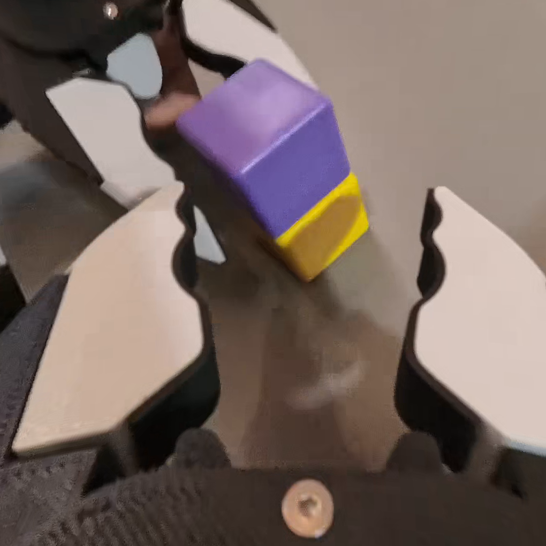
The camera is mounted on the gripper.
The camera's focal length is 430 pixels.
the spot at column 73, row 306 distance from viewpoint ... 3.5 in
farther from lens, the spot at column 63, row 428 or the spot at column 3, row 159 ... The spot at column 3, row 159
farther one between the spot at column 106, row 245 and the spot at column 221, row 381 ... The spot at column 221, row 381
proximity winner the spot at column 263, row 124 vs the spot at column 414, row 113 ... The spot at column 263, row 124
